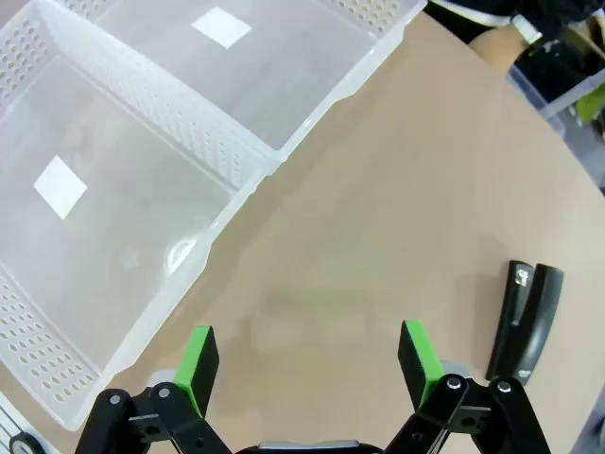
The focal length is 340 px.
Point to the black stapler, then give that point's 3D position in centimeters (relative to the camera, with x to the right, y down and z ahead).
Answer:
(525,323), at (19.5, 7.8, 25.1)

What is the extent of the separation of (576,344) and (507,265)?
161mm

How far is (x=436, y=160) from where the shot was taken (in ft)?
0.977

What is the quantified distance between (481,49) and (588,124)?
1.849 metres

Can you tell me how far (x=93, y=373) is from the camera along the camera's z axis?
220 millimetres

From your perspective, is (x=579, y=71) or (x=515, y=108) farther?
(x=579, y=71)

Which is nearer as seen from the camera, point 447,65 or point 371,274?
point 371,274

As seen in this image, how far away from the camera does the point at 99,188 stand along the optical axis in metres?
0.246

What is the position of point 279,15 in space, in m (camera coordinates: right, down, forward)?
(-0.024, -0.216, 0.294)

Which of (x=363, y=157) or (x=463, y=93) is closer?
(x=363, y=157)

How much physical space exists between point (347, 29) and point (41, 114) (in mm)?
312

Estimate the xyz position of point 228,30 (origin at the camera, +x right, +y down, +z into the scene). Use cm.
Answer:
(-7.1, -19.3, 28.3)

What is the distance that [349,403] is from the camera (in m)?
0.254

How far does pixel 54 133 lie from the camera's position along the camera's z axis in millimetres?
244

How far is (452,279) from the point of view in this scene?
0.283 m

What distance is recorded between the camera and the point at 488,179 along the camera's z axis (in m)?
0.305

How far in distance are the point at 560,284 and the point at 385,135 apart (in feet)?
0.685

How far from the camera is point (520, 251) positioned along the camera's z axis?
301 mm
